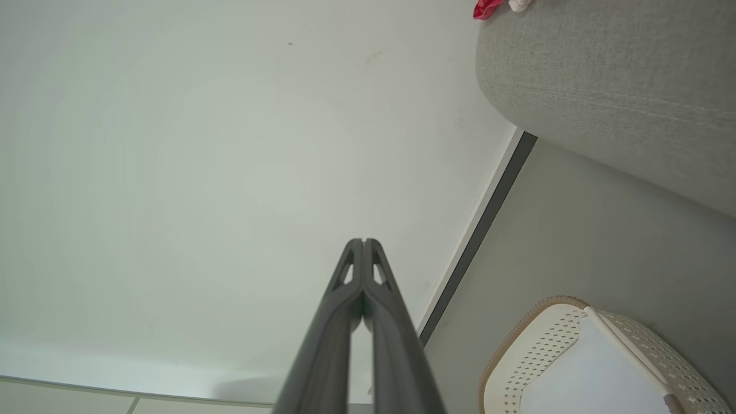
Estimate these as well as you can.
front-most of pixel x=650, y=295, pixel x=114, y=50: pixel x=650, y=295
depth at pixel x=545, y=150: 25 inches
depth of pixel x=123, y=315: 33 inches
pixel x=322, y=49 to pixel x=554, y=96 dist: 18 inches
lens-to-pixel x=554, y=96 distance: 9 inches
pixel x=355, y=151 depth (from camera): 25 inches
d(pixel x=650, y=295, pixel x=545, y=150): 15 inches
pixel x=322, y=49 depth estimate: 21 inches
